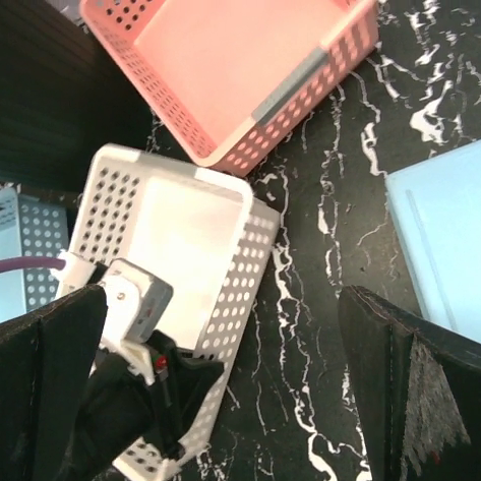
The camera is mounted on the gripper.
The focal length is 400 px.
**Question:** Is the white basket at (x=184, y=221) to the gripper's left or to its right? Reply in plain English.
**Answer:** Relative to my fingers, the white basket at (x=184, y=221) is on my left.

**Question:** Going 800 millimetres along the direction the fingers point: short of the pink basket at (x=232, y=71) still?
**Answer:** No.

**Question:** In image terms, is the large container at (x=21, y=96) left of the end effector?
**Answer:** Yes.

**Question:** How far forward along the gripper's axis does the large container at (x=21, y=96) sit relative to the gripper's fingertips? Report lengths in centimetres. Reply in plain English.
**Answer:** The fingertips would draw even with the large container at (x=21, y=96) after a forward move of 25 centimetres.

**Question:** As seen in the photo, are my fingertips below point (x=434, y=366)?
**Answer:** No.

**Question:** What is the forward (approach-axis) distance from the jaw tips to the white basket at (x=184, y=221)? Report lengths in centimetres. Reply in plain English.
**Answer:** The gripper's remaining advance to be level with the white basket at (x=184, y=221) is 24 centimetres.

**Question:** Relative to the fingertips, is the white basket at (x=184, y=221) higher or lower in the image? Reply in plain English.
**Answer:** In the image, the white basket at (x=184, y=221) appears higher than the fingertips.

